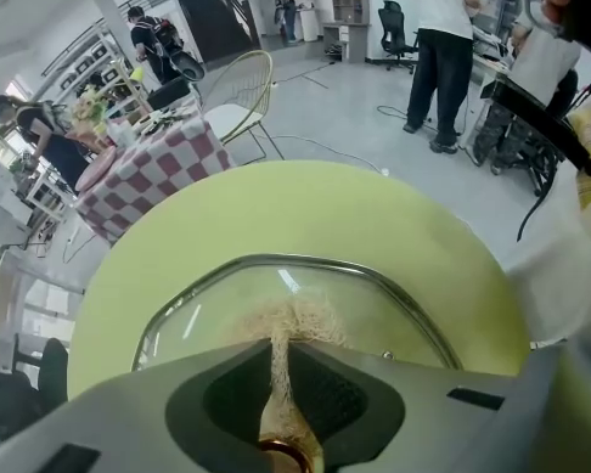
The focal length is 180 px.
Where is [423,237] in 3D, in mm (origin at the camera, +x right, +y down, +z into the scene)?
(130, -1, 169)

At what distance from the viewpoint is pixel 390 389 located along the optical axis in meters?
0.05

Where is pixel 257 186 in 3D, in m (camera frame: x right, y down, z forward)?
(-0.047, -0.063, 0.223)

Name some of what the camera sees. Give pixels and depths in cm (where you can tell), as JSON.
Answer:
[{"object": "tan fibre scrubber", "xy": [290, 316]}, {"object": "lid", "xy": [386, 310], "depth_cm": 14.0}, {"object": "person", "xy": [446, 18]}]

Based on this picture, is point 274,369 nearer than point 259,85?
Yes

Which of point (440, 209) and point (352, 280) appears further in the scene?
point (440, 209)

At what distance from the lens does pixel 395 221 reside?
0.594ft

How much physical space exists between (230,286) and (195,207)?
12.5cm

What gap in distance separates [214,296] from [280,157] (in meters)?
1.43

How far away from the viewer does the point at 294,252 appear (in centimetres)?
17.4

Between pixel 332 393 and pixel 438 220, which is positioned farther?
pixel 438 220

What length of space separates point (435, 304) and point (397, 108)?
2446mm

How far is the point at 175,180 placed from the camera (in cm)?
60.8

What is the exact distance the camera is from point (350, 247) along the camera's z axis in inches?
6.77

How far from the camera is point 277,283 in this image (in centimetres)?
16.0

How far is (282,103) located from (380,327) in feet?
8.27

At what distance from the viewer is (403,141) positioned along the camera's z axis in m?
1.46

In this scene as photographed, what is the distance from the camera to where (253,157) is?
1.45 m
